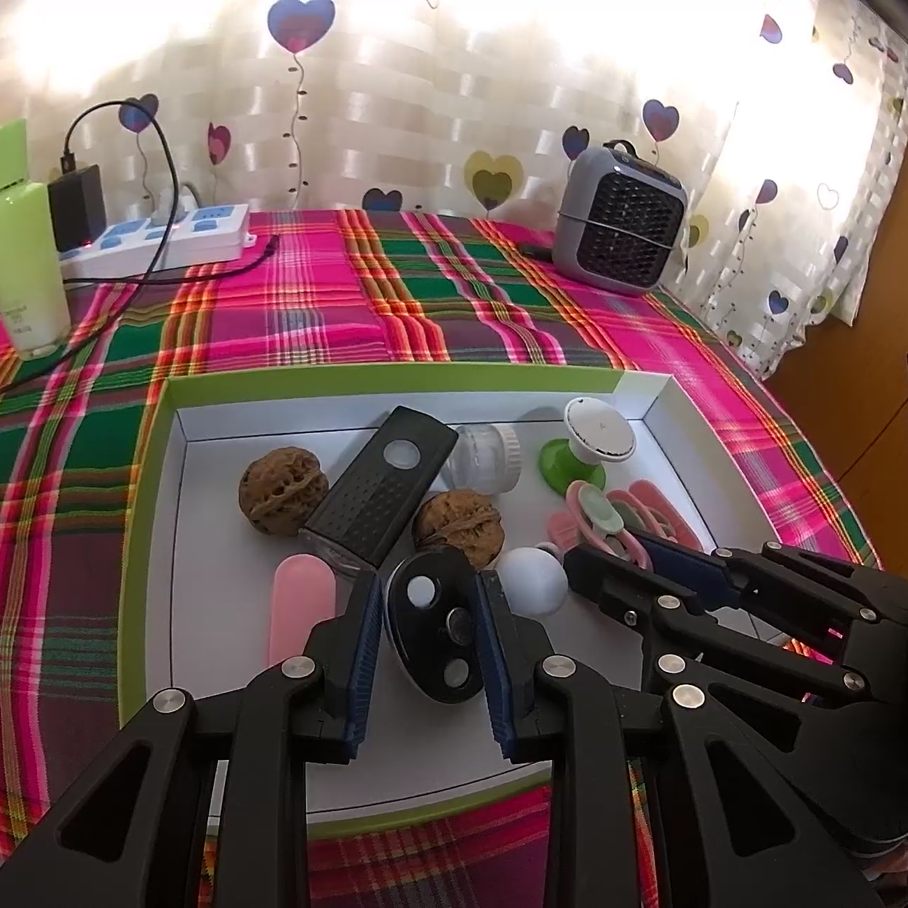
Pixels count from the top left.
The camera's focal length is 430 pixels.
Question: Does `assert z(the white power strip) >= z(the pink rounded capsule at pixel (301,600))` pass, with z the distance along the camera's optical axis?
Answer: yes

Question: Relative to the pink rounded capsule at pixel (301,600), does the white power strip belong to the background or the foreground of the shot?
Answer: the background

Question: Measuring x from the photo's centre, increasing to the left, is the pink rounded capsule at pixel (301,600)'s horizontal error negative or positive?
Answer: positive

Question: Which edge of the image, right or left, should be trimmed inward to remove the white power strip while keeping the glossy black oval gadget?
Answer: left

Question: If I stand where the camera is, which way do I move my hand to go from the white power strip to the glossy black oval gadget, left or right?
Answer: right

